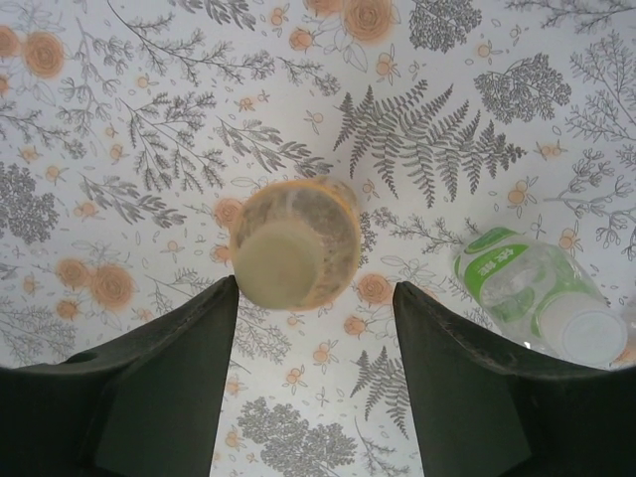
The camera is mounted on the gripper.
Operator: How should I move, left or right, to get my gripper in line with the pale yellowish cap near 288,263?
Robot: Left
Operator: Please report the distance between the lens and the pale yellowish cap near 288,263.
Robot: About 5.8 inches
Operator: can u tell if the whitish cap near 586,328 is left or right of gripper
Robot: Right
